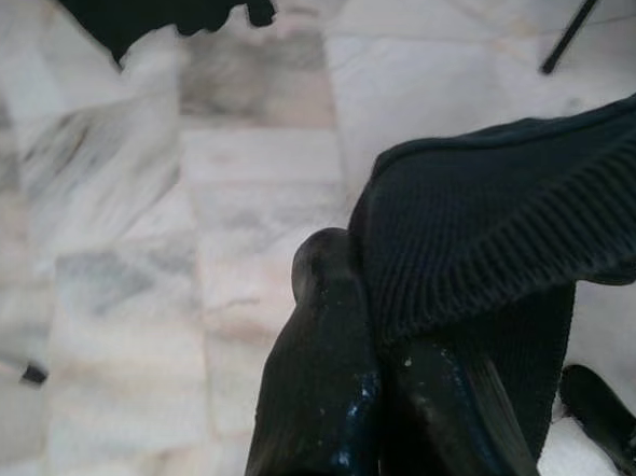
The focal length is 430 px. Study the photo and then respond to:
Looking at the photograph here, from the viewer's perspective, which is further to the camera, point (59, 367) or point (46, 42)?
point (46, 42)

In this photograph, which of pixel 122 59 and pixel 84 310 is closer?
pixel 84 310

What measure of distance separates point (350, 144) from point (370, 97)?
0.352ft

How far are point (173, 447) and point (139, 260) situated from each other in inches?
11.92

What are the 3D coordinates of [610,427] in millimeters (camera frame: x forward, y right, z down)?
(534, 372, 241)

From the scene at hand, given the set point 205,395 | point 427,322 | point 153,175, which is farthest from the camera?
point 153,175

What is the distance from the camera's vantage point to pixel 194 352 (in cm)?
68.0

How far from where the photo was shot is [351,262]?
7.0cm

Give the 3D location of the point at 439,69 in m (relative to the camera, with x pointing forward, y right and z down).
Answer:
(0.815, 0.232, -0.322)

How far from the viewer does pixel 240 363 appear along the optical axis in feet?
2.205

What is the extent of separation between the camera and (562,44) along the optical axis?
0.765 metres

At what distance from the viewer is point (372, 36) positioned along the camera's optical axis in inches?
33.35

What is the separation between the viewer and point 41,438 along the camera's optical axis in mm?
667

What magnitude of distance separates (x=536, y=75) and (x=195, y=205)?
26.67 inches

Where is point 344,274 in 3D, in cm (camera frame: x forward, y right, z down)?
(6.7, 0.4, 0.6)

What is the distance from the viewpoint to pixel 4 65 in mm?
900

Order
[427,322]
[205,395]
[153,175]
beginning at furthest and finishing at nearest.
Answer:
[153,175], [205,395], [427,322]

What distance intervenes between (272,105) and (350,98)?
0.489 ft

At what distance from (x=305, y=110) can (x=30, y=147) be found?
0.534m

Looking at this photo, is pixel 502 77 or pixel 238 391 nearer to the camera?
pixel 238 391

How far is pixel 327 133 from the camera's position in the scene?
791 mm

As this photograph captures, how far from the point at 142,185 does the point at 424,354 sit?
807 millimetres

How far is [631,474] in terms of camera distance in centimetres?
51.5
